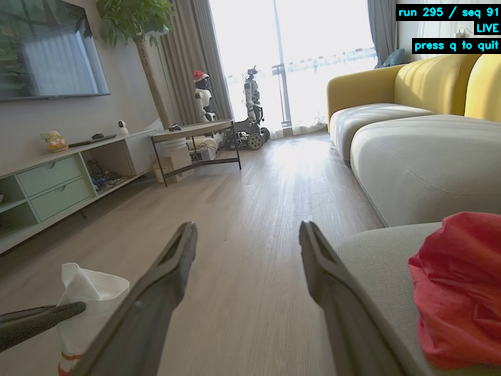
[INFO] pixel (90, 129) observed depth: 7.1 ft.
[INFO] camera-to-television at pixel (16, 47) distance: 5.3 ft.
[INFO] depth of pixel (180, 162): 7.9 ft.
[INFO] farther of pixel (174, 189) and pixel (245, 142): Pixel (245, 142).
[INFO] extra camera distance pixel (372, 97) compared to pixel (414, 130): 4.8 ft.
